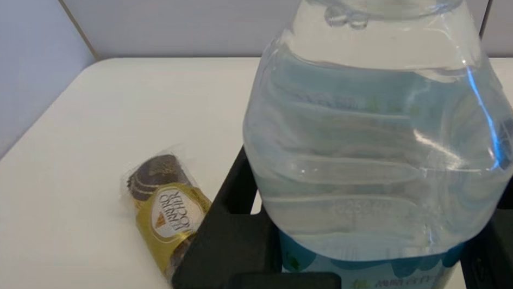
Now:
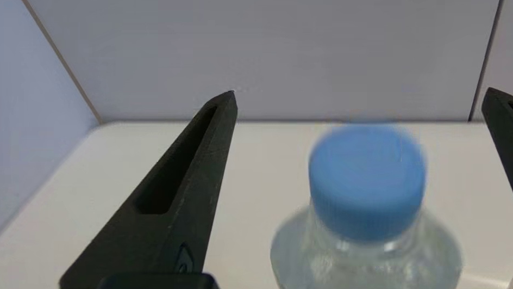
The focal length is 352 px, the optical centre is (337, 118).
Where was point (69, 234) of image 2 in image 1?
[69, 159]
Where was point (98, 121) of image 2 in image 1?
[95, 58]
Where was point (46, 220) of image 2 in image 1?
[45, 147]
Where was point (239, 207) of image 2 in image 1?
[240, 136]
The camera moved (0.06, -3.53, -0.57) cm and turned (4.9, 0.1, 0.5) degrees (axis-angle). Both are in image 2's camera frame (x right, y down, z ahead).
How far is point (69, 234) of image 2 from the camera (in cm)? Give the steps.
Match in image 1: (69, 159)
Lens distortion: small
With the camera's turn undone = (69, 159) rotated by (-4.9, -0.1, -0.5) degrees = (65, 192)
Parallax in y = 192 − 234 = -42 px
Pixels from centre = 192 − 118 = 74 px
Depth = (focal length × move down − pixels from centre × move ahead) / parallax = (352 × (-3.53) − 74 × (-0.57)) / (-42) = (-1242.56 − (-42.18)) / (-42) = -1200.38 / (-42) = 28.6 cm
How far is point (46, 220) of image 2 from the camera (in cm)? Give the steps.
Match in image 1: (45, 147)
Lens distortion: small
With the camera's turn undone = (45, 147) rotated by (-4.9, -0.1, -0.5) degrees = (41, 180)
Parallax in y = 180 − 220 = -40 px
Pixels from centre = 180 − 118 = 62 px
Depth = (focal length × move down − pixels from centre × move ahead) / parallax = (352 × (-3.53) − 62 × (-0.57)) / (-40) = (-1242.56 − (-35.34)) / (-40) = -1207.22 / (-40) = 30.2 cm
